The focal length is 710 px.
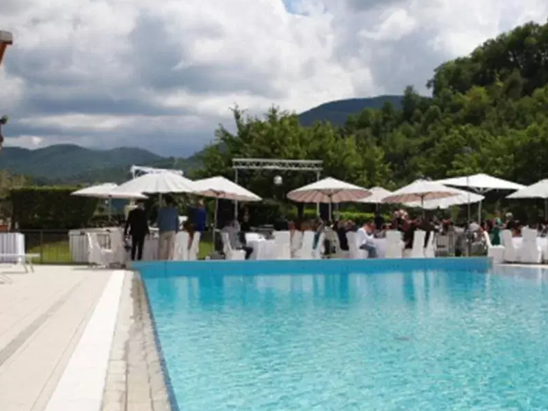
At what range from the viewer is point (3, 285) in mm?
12593

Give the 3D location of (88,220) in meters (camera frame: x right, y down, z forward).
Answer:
(-8.01, 0.66, 31.75)

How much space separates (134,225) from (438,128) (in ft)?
160

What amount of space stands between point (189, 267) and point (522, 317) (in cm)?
908

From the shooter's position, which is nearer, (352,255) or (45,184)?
(352,255)

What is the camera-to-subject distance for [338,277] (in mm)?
15900

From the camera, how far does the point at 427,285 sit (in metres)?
14.0

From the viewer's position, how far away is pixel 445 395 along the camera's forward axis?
501 centimetres

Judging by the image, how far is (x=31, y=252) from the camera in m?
23.7

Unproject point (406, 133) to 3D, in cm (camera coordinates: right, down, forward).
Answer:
(1341, -728, 7147)

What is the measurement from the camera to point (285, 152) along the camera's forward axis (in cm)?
3313

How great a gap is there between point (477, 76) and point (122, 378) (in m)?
70.2

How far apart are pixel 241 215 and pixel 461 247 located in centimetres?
1153

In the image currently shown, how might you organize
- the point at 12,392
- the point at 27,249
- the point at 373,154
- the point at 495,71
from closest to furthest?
the point at 12,392 → the point at 27,249 → the point at 373,154 → the point at 495,71

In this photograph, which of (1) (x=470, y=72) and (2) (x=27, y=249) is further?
(1) (x=470, y=72)

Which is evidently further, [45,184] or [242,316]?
[45,184]

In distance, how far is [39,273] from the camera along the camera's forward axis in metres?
16.0

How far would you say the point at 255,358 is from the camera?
6.48 m

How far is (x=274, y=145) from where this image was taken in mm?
33617

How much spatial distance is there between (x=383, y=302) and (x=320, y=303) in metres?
0.99

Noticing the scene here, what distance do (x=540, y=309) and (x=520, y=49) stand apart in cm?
6337

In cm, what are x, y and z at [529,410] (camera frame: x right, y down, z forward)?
(170, 137, 461)

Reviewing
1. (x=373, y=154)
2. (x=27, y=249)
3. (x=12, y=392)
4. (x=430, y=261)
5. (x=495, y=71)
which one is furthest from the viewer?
(x=495, y=71)
